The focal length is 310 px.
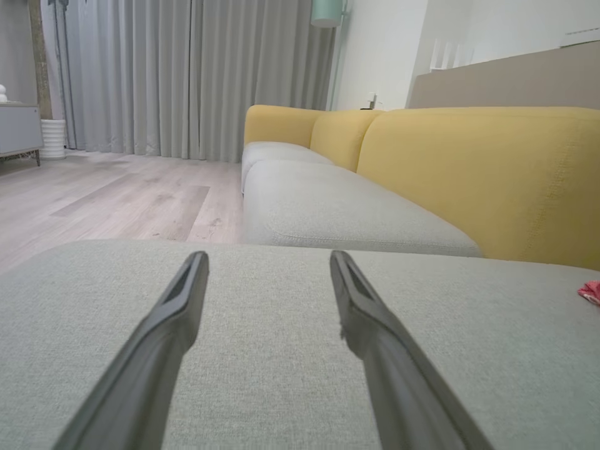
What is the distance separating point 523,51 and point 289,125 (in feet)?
5.654

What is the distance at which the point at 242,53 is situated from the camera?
3.277m

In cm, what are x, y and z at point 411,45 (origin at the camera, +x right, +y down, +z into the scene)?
(64.8, -105.3, 187.4)

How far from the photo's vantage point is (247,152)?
2198 mm

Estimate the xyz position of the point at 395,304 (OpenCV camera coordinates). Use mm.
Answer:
(106, 90, 351)

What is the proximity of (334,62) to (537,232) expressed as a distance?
3.194 m

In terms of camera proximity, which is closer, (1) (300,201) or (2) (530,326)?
(2) (530,326)

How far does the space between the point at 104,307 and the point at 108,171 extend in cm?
264.0

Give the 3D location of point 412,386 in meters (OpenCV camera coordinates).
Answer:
(0.023, 0.033, 0.062)

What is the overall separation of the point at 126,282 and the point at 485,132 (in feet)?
3.138

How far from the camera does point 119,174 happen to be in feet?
7.884

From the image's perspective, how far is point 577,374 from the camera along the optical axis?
11.30 inches

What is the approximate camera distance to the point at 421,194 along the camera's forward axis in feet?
3.684

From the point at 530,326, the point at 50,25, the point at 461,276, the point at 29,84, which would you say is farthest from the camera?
the point at 50,25

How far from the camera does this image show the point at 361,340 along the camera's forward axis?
82mm

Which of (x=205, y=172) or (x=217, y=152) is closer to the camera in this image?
(x=205, y=172)

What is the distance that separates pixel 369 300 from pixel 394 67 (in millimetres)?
2306

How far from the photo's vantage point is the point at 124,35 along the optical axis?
2994 mm

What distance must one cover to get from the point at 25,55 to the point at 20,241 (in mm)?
2336

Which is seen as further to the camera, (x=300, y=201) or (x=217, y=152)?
(x=217, y=152)

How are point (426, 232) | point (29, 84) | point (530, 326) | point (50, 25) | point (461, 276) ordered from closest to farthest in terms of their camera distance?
1. point (530, 326)
2. point (461, 276)
3. point (426, 232)
4. point (29, 84)
5. point (50, 25)

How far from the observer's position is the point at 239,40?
10.606ft

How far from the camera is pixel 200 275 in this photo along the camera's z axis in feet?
0.288
